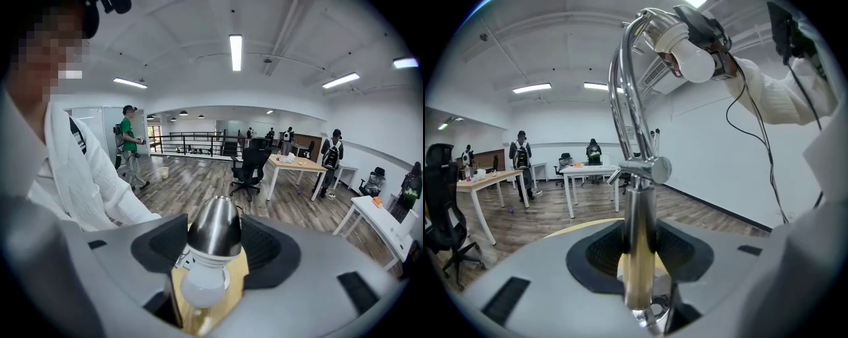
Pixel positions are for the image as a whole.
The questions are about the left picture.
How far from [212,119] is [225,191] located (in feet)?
13.408

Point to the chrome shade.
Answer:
[214,227]

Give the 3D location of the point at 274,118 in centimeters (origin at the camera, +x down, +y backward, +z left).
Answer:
(-257.1, -448.0, -329.8)

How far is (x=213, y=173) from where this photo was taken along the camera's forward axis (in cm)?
290.0

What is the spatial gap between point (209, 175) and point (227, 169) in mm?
714

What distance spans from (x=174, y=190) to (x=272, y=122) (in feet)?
18.313

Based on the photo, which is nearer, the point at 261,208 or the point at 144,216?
the point at 144,216

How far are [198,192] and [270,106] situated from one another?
3813 mm

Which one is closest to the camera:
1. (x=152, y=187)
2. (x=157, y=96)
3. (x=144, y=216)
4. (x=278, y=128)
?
(x=144, y=216)

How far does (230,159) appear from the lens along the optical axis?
4060mm

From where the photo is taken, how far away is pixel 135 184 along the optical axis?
6.865ft

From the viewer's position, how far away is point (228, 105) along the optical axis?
132.59 inches

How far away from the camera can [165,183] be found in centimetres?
230.7

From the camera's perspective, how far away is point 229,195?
6.344 ft

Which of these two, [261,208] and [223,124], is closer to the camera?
[261,208]

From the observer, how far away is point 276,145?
195.79 inches

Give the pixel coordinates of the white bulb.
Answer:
(202,289)

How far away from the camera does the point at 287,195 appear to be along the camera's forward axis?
1.848 metres

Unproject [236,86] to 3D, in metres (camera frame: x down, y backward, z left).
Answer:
(-2.952, -3.035, -0.880)
